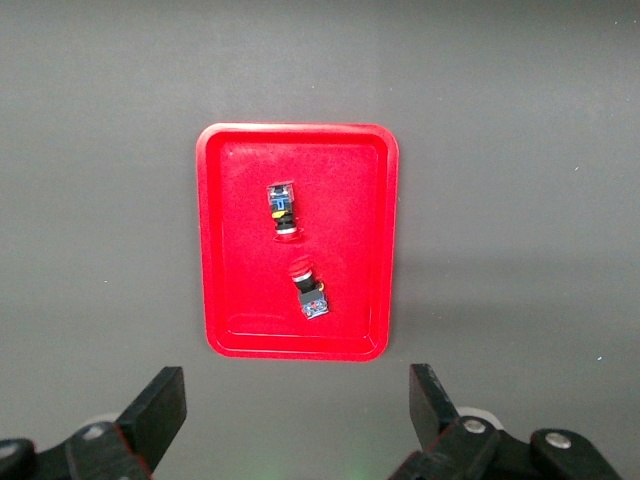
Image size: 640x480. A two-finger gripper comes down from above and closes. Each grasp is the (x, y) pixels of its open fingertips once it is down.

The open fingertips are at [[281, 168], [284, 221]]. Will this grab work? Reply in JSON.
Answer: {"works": false, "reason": "finger_hits_object"}

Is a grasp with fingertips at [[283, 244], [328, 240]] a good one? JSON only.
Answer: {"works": false, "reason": "slips"}

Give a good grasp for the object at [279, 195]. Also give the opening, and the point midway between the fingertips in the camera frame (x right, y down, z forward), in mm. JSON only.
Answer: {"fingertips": [[267, 215], [302, 211]], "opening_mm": 48, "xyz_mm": [-52, -42, 530]}

